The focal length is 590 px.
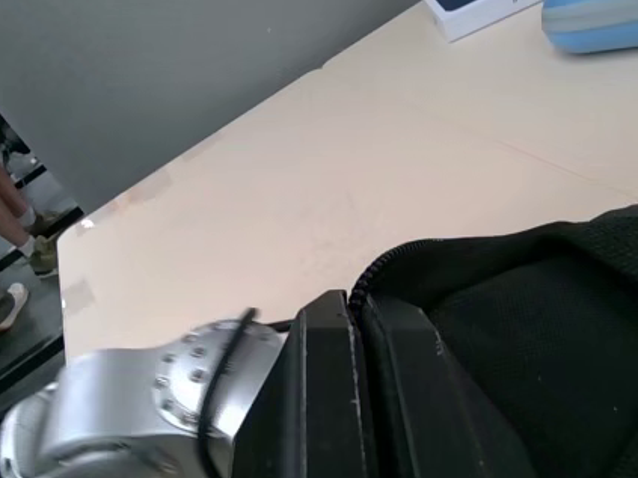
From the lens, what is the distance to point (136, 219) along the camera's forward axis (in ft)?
2.110

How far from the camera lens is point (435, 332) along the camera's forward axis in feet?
0.255

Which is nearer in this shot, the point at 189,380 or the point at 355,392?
the point at 355,392

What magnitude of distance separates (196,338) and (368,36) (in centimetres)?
61.5

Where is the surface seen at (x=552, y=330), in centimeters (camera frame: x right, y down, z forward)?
(4.2, 1.7, 10.8)

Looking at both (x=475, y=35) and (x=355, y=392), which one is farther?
(x=475, y=35)

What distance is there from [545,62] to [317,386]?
0.532 metres

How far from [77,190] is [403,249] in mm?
746

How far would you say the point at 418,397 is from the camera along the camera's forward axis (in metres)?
0.067

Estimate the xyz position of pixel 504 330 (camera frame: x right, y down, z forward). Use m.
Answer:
(0.035, 0.017, 0.113)

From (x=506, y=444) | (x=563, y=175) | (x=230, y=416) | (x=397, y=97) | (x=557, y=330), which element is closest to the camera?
(x=506, y=444)

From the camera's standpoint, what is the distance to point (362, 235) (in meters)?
0.440

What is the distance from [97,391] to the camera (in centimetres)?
22.6

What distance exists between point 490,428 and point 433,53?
2.055 ft

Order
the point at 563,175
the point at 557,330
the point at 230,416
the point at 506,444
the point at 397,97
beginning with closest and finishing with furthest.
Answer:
the point at 506,444, the point at 557,330, the point at 230,416, the point at 563,175, the point at 397,97

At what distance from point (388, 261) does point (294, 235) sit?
37.7 centimetres

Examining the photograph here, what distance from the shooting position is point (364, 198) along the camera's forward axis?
1.571 ft

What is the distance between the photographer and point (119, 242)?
616mm

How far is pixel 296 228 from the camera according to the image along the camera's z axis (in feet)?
1.590

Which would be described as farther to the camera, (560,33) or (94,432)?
(560,33)

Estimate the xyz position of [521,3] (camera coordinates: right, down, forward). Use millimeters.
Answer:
(206, -240, 614)

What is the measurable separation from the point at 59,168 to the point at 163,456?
0.623 meters

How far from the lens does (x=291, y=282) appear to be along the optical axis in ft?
1.416
